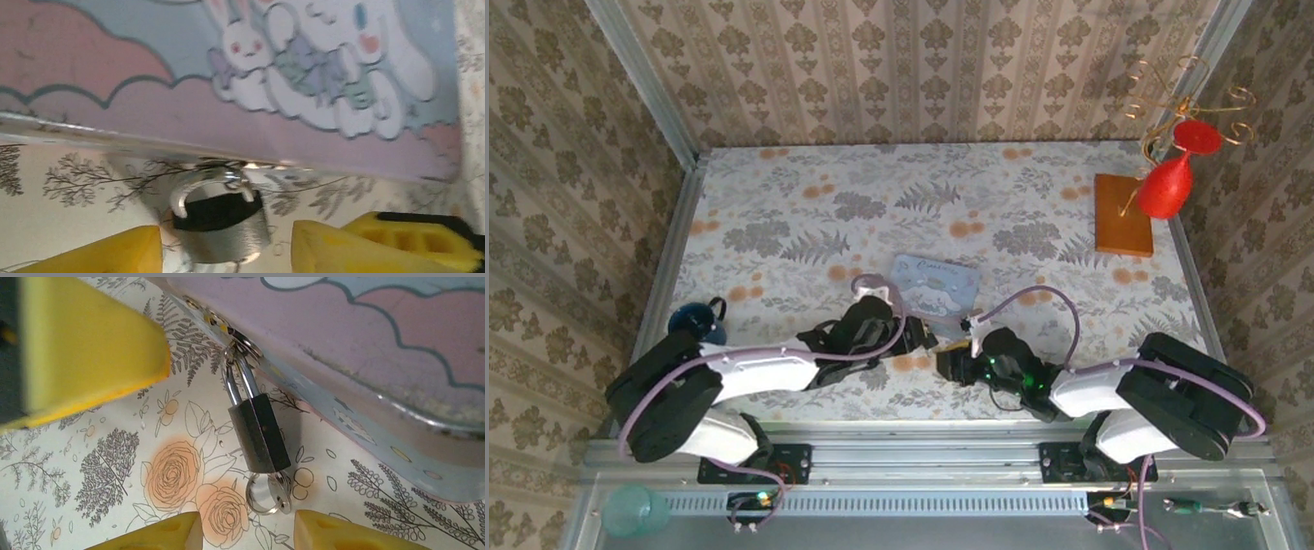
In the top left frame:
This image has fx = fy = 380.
Input: What forward advance puts the fingertips level with the padlock at [215, 225] (cm)?
Output: 2.5 centimetres.
Input: What's the sideways correction so the jaws line up with the padlock at [215, 225] (cm)?
Output: Left by 0.3 centimetres.
